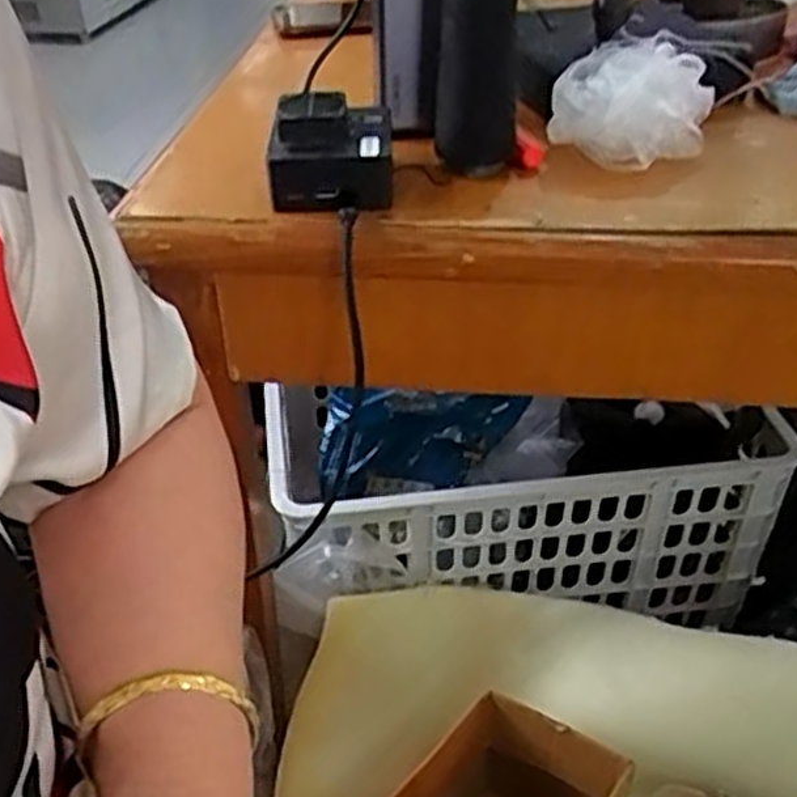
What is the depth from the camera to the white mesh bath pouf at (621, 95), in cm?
56.6
